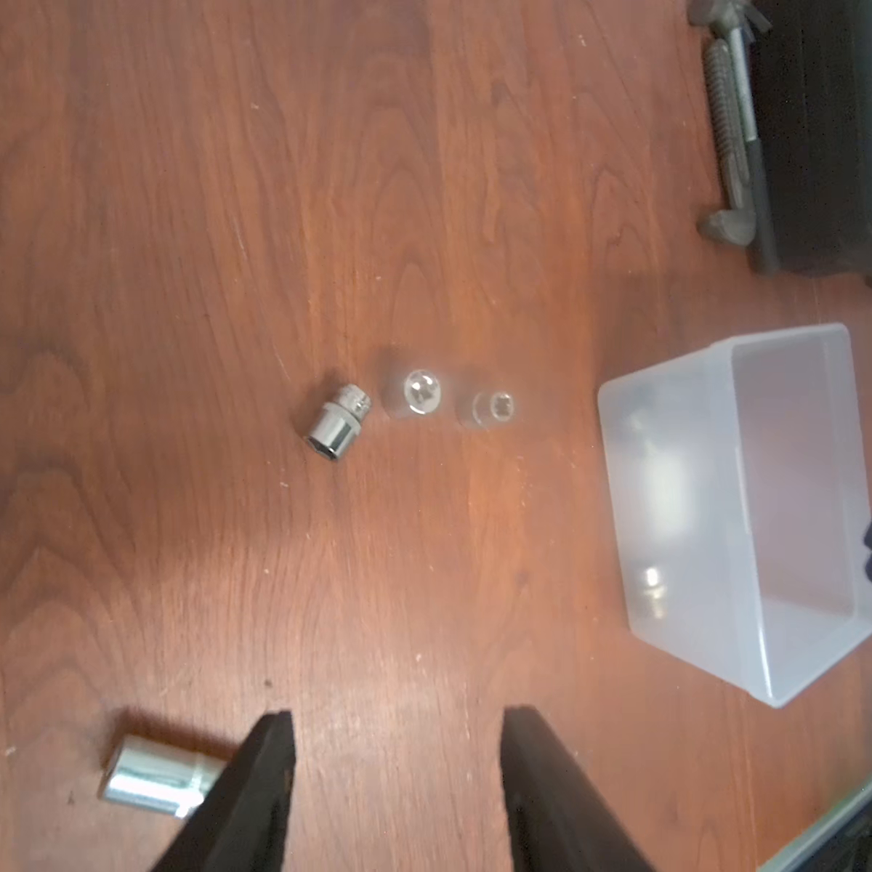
[request] Depth to the short silver socket at (415, 392), please. Answer in a sentence.
[reply] Looking through the camera, the short silver socket at (415, 392) is about 19.7 cm away.
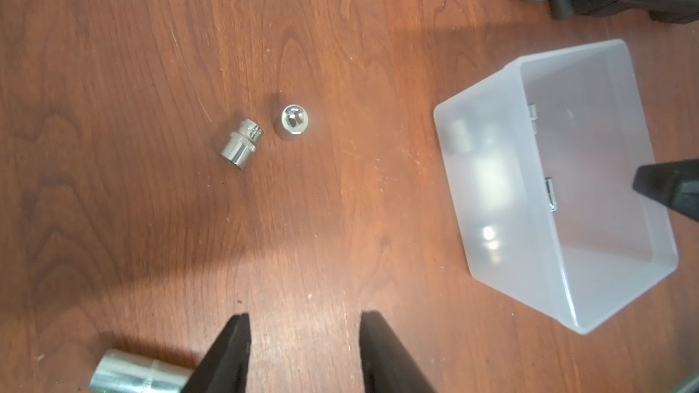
[request] Depth to the silver socket at (237, 153), please. Answer in a sentence.
[reply] Looking through the camera, the silver socket at (237, 153) is about 15.7 cm away.
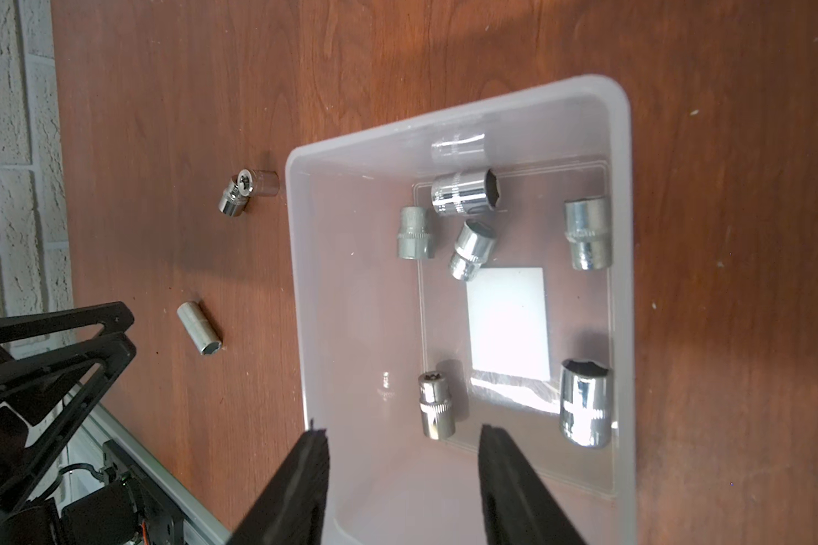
[request] Depth to the translucent storage box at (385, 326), please. Answer in a sentence.
[reply] Looking through the camera, the translucent storage box is about 17.4 cm away.
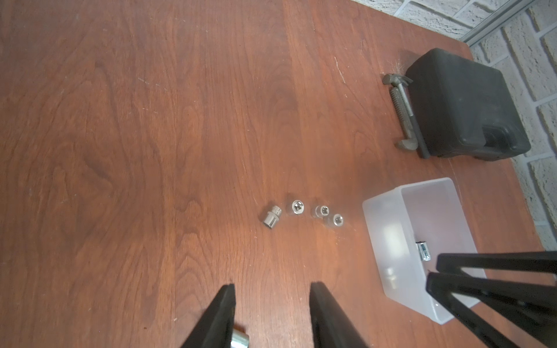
[request] Depth to the smaller socket at (271, 219), please. Answer in a sentence.
[reply] Looking through the camera, the smaller socket at (271, 219) is about 23.4 cm away.
